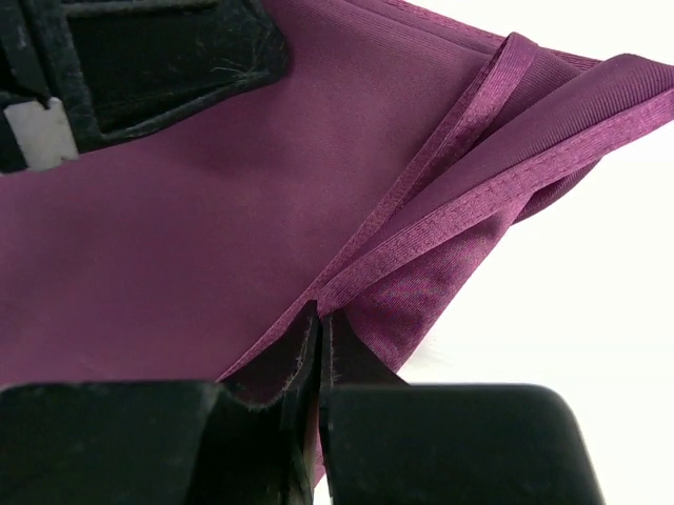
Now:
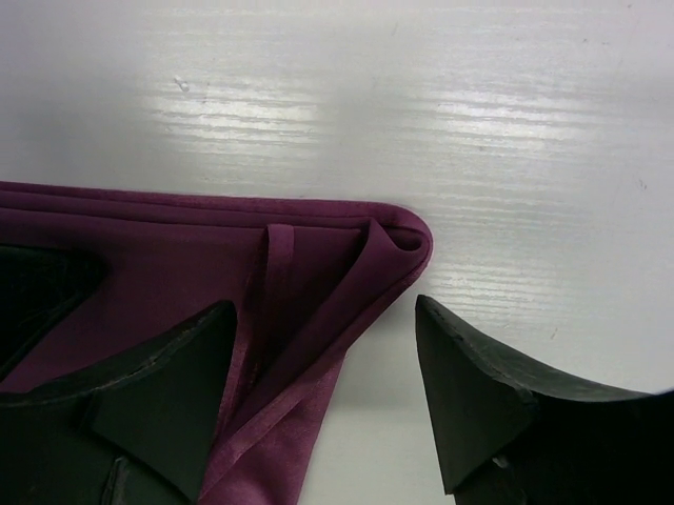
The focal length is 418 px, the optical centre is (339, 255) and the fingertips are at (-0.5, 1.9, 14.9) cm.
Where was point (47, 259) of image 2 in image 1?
[259, 10]
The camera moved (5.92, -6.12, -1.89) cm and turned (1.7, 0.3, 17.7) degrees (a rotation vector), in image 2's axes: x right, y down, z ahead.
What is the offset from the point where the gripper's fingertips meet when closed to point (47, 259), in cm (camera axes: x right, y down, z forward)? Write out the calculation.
Same point in image 1: (259, 10)
Lens distortion: small
Without the rotation = (259, 10) rotated by (-1.7, -0.3, -17.7) degrees = (190, 61)
Shift in y = 61 − 259 = -198 px
Pixels from centre = 61 − 255 = -194 px
Depth = (focal length × move down − pixels from centre × move ahead) ÷ shift = (418 × (-6.12) − (-194) × (-1.89)) ÷ (-198) = (-2558.16 − 366.66) ÷ (-198) = -2924.82 ÷ (-198) = 14.8 cm
Right of the camera ≈ -10.5 cm
Down from the camera ≈ 0.1 cm
From the fingertips = (right, down, depth) − fingertips = (-10.5, 0.1, 14.8) − (-0.5, 1.9, 14.9) = (-10.0, -1.8, -0.1) cm
Between the fingers? no
